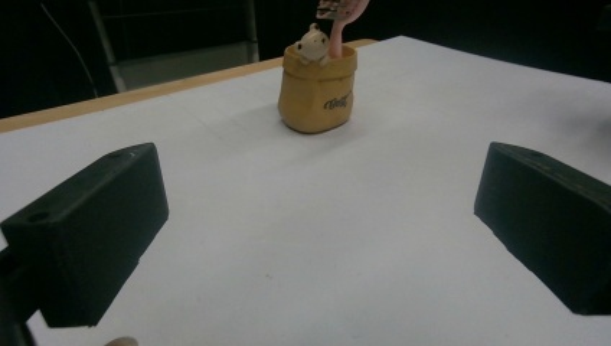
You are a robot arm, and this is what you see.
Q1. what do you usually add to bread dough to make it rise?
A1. yeast

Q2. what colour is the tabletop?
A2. white

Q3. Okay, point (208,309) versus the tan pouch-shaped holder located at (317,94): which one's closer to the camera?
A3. point (208,309)

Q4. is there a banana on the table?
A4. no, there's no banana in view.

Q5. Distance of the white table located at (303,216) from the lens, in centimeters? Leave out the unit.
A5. 23.8

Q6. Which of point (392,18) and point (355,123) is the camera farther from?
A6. point (392,18)

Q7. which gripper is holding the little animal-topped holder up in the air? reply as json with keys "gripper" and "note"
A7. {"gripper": null, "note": "the holder isn't being held, it's standing on the table"}

